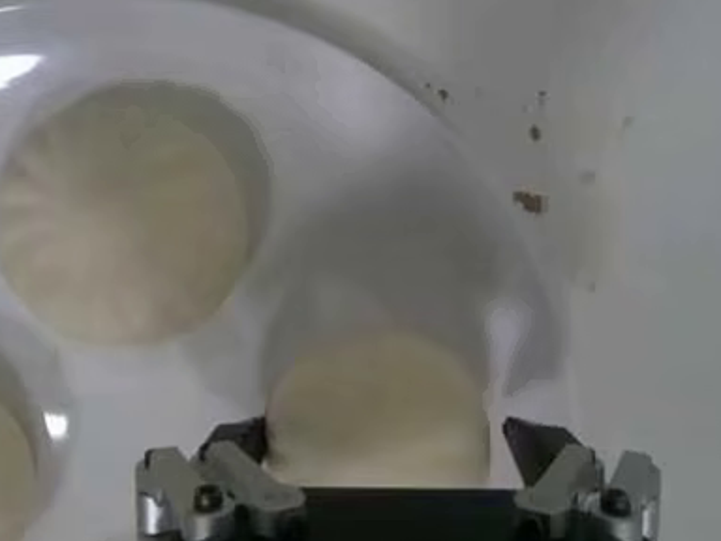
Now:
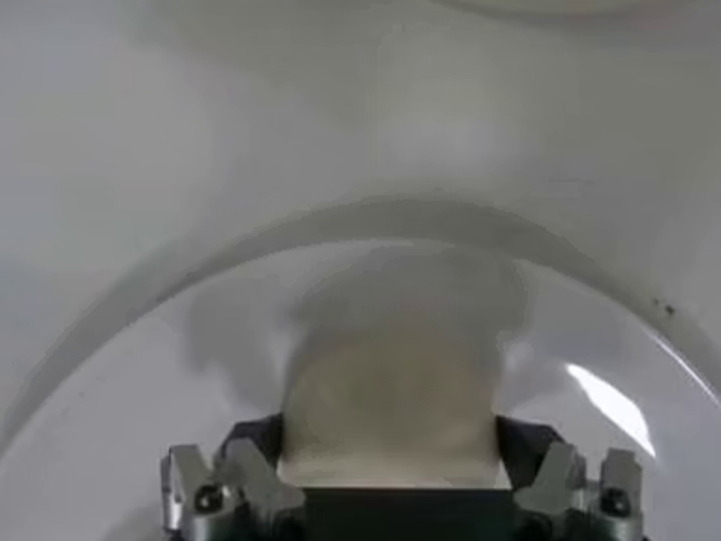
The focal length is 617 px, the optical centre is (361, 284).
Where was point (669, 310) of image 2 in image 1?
[443, 94]
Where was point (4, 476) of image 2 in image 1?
out of view
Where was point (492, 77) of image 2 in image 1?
out of view
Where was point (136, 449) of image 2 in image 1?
out of view
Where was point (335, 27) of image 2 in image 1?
out of view
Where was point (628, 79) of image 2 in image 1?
out of view
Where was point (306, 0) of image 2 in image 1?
out of view
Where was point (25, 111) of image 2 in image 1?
out of view
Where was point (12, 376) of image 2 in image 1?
out of view
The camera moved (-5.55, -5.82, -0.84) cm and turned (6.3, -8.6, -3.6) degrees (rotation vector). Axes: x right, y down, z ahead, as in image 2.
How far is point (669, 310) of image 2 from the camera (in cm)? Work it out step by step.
Match in image 1: (443, 94)
Lens distortion: small
Without the rotation = (443, 94) rotated by (-6.3, 8.6, 3.6) degrees = (546, 170)
Shift in y = 170 - 310 = -140 px
Pixels from centre = 170 - 284 = -114 px
Depth = (focal length · move down - pixels from centre · move ahead) / shift = (617 · (-5.82) - (-114) · (-0.84)) / (-140) = (-3590.94 - 95.76) / (-140) = -3686.7 / (-140) = 26.3 cm
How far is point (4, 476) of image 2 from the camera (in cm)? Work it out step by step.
Match in image 1: out of view, so can't triangulate
Estimated depth ≈ 21.1 cm
